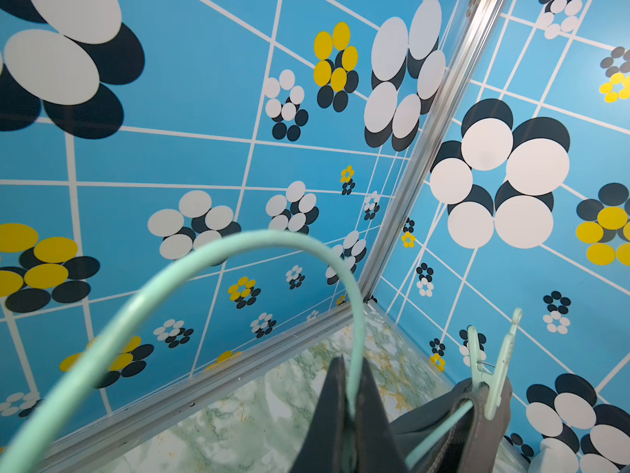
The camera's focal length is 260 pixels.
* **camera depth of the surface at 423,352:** 63 cm
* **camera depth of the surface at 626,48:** 32 cm
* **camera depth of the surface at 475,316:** 53 cm
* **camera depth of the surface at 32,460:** 5 cm
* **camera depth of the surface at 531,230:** 44 cm
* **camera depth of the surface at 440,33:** 41 cm
